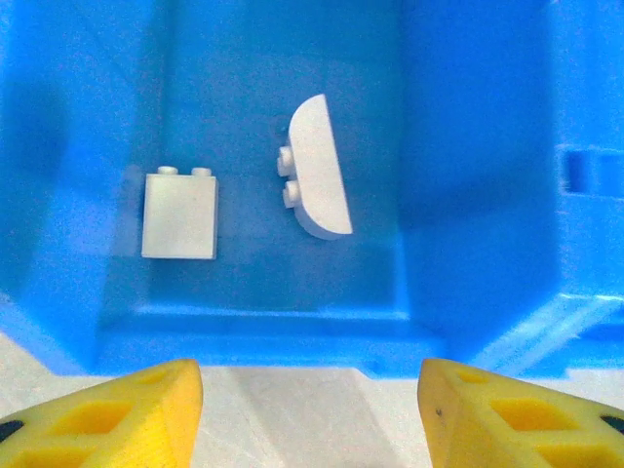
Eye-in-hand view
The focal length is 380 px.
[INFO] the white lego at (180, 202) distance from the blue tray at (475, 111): 12.6 cm
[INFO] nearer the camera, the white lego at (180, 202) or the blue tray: the blue tray
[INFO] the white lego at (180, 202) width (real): 3.1 cm
